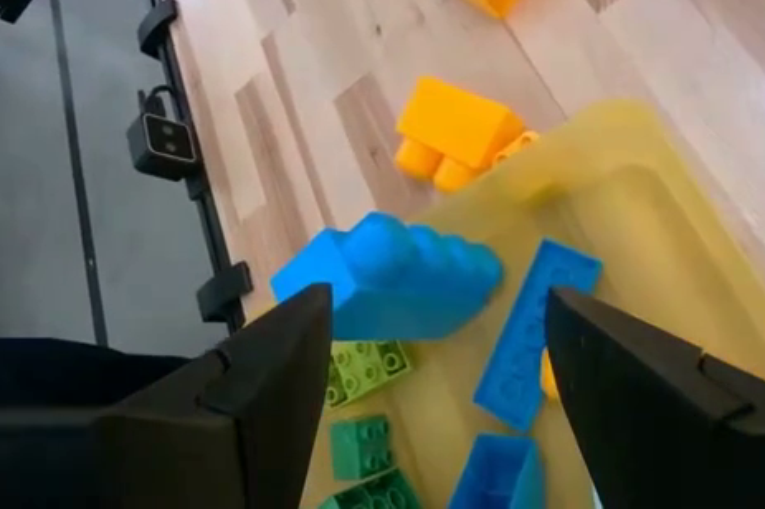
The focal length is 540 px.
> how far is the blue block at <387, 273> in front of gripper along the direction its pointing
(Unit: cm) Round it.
10 centimetres ahead.
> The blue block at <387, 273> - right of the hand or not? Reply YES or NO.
NO
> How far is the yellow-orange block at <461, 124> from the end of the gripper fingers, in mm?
Estimated at 213 millimetres.
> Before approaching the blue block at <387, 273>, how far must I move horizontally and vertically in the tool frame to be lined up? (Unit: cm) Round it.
Move 1 centimetre to the left and 4 centimetres down.
